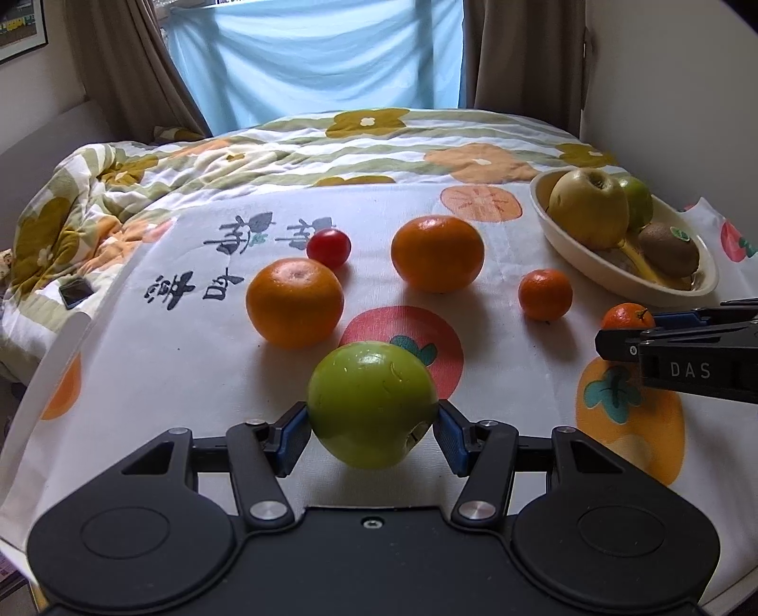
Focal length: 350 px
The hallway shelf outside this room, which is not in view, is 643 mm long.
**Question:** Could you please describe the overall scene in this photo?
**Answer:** A black gripper is holding a round green fruit above a white cloth printed with fruit pictures and dark characters. Several orange fruits and a small red one sit on the cloth, and a pale bowl of fruit is at the right. Behind them are a floral bedspread, brown curtains and a light blue covering over the window.

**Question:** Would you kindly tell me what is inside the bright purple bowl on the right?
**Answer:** The bowl on the right is actually off-white rather than purple, and it holds several pieces of fruit.

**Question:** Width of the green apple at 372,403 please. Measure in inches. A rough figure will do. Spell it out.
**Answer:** Two inches

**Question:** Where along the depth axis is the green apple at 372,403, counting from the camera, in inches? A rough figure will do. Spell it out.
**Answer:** Five inches

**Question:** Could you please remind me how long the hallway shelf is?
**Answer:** The hallway shelf is 643 mm long.

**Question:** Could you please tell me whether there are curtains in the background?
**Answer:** Yes, there are curtains in the background.

